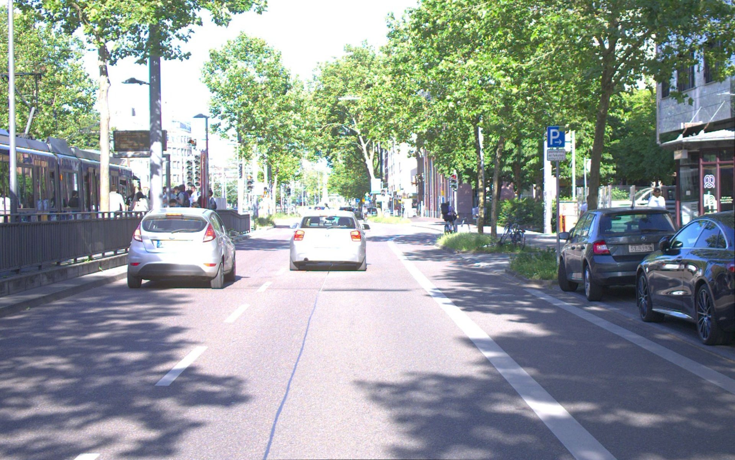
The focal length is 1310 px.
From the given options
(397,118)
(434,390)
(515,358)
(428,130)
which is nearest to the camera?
(434,390)

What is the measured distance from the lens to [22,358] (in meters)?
12.8

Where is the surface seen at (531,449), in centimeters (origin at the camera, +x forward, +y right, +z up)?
(842, 107, -143)

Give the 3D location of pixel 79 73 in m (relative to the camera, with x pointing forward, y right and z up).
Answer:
(71.92, -15.66, 8.26)

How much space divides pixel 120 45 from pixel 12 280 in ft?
47.7

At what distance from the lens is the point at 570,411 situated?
9.99m

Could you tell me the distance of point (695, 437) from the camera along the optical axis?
29.5ft

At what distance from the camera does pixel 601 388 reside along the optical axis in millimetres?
11233

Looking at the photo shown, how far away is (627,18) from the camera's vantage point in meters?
24.1

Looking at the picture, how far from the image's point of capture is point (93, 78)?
72.7 meters

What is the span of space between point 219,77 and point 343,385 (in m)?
66.4

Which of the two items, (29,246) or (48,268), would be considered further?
(48,268)

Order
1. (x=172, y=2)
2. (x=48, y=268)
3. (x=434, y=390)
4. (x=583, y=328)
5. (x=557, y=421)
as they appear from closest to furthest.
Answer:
(x=557, y=421) < (x=434, y=390) < (x=583, y=328) < (x=48, y=268) < (x=172, y=2)

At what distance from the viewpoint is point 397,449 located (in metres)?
8.43

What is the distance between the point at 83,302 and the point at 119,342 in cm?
563

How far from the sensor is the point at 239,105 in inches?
2959

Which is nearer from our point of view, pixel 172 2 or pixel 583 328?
pixel 583 328

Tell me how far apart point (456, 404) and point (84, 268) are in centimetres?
1488

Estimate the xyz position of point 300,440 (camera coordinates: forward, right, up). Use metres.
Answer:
(8.72, -0.43, -1.42)

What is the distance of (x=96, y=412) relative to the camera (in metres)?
9.72

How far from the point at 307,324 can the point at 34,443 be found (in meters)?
8.68

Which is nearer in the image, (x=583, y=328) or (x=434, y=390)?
(x=434, y=390)

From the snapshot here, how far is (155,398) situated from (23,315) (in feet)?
25.1
